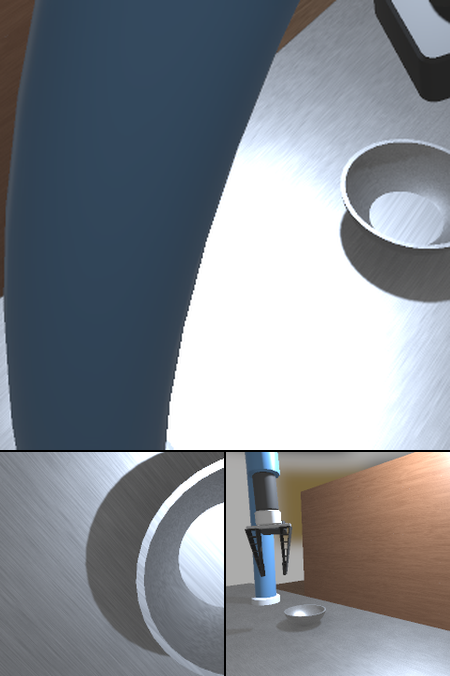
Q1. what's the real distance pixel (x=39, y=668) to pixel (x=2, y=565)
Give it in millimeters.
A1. 54 millimeters

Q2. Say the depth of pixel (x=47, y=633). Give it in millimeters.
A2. 228 millimeters

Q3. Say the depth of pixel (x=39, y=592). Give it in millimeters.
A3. 222 millimeters

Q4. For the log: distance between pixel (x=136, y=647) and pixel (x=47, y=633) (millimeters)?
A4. 43 millimeters

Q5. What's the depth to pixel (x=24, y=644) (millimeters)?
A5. 229 millimeters

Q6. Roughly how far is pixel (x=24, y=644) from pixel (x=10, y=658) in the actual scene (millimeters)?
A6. 10 millimeters

